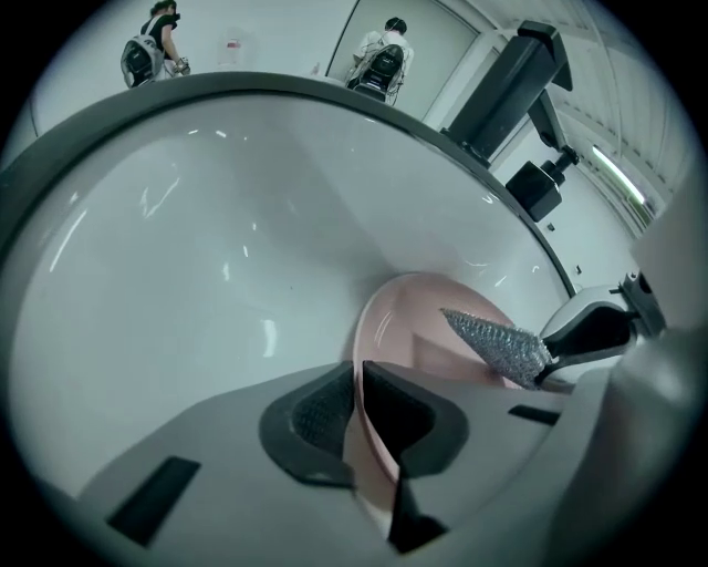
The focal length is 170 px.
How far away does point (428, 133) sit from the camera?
9.0 cm

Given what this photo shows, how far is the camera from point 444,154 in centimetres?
10.3

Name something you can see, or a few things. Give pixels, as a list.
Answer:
- scrubber (498, 342)

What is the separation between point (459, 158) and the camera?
0.105 metres
